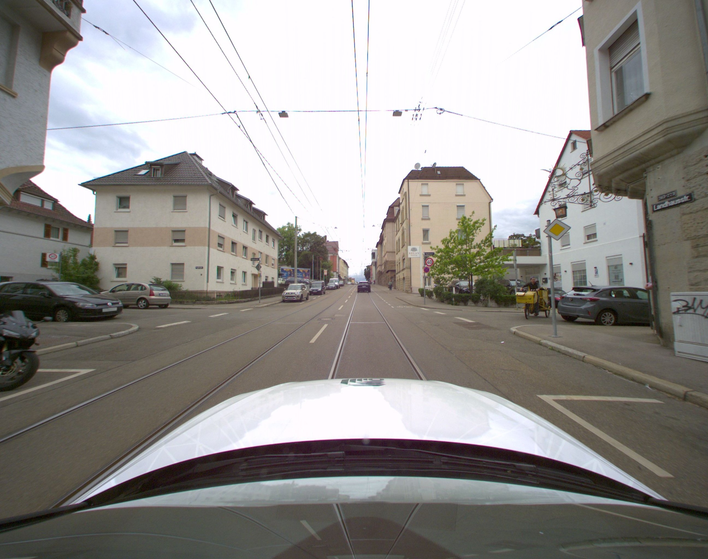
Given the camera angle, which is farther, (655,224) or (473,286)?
(473,286)

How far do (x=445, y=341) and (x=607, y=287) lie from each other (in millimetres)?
7110

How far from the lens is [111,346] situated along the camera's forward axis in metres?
6.33

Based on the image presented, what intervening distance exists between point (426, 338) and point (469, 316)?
571cm

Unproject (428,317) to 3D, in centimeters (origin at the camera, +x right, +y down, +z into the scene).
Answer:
(306, 169, 1161)

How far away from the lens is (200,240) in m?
22.0

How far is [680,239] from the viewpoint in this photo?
5.01 m

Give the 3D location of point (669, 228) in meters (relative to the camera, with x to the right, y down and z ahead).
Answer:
(6.07, -0.96, 5.17)

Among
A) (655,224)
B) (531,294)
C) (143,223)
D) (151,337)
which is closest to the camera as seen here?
(655,224)

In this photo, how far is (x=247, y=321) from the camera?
415 inches

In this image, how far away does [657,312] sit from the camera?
17.7ft

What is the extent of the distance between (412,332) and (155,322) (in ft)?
30.4

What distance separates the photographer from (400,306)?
17.5 metres

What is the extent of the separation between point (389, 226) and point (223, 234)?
41926 mm

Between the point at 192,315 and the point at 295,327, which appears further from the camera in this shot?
the point at 192,315

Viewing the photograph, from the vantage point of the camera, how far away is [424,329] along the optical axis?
27.3 feet

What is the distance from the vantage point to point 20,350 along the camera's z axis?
4.06 meters

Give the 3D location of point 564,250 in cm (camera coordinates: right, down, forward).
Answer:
(1922, -253, 2481)

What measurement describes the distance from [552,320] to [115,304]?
1710 centimetres

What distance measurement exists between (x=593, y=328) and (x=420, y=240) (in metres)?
28.1

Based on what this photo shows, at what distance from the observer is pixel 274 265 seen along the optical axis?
130 ft

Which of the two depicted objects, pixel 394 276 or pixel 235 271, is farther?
pixel 394 276

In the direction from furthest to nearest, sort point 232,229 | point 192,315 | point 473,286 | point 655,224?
point 232,229
point 473,286
point 192,315
point 655,224
